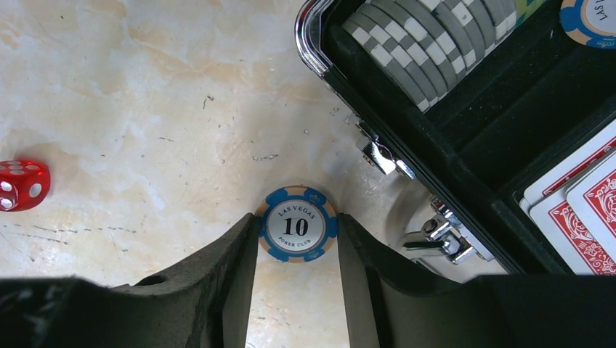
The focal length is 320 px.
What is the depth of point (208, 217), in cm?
15.2
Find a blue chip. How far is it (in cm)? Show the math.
Location: (296, 212)
Opposite edges: (292, 185), (302, 262)
Span in pixels = sqrt((302 - 292)^2 + (262 - 185)^2) = 78 px
Physical span: about 3.9 cm
Depth = focal length * physical span / span in pixels = 320 * 3.9 / 78 = 16.0 cm
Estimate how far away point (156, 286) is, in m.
0.066
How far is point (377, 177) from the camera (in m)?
0.146
